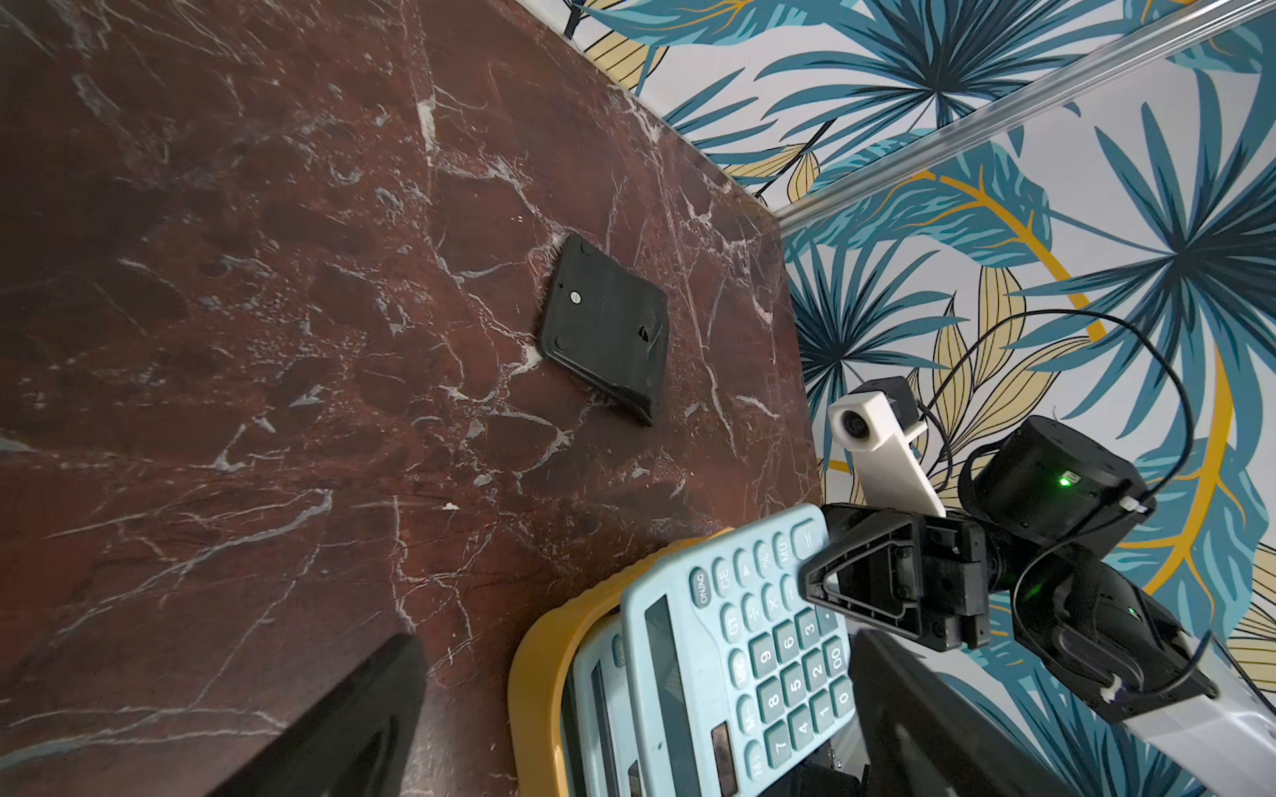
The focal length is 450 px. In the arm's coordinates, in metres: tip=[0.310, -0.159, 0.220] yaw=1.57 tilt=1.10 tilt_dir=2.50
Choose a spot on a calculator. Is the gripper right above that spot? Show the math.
Calculator: pixel (742, 699)
Going straight down, the gripper lands at: (319, 599)
Gap right in the picture: about 0.138 m
Gap up in the picture: about -0.043 m
Picture right, in the arm's axes = (cos(yaw), sin(yaw)) = (cos(1.57), sin(1.57)) = (0.001, 1.000)
Picture up, in the arm's axes = (-sin(yaw), cos(yaw)) = (-1.000, 0.001)
Move = gap right * picture right + gap up * picture up = 0.138 * (0.001, 1.000) + (-0.043) * (-1.000, 0.001) = (0.043, 0.138) m
Goal = tip + move = (0.310, -0.159) + (0.043, 0.138) = (0.353, -0.021) m
Distance to move = sqrt(0.043^2 + 0.138^2) = 0.145 m
Lined up (within 0.02 m)? 0.145 >= 0.02, so no
